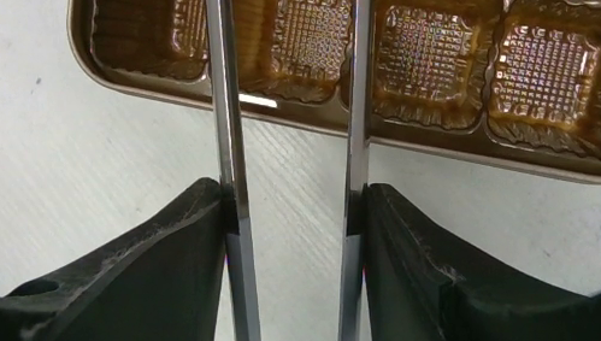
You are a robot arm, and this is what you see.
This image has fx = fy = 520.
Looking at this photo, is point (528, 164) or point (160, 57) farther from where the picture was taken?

Point (160, 57)

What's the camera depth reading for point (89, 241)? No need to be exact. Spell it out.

Twenty-five centimetres

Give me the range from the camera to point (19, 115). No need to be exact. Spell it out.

Twenty-five centimetres

